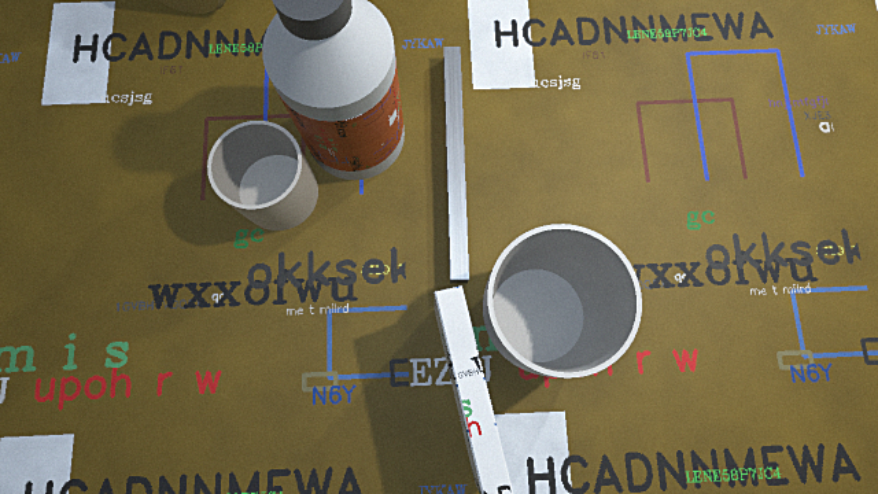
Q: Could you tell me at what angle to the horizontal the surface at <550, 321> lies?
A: 0 degrees
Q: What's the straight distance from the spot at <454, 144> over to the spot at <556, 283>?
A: 10.0 cm
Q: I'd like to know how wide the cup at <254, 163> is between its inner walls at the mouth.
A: 4.5 cm
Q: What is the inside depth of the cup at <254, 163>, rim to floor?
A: 4.1 cm
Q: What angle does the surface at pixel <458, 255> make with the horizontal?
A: 0 degrees
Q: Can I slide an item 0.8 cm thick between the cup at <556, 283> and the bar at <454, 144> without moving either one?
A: Yep
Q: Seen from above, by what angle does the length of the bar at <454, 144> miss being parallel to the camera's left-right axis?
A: 89 degrees
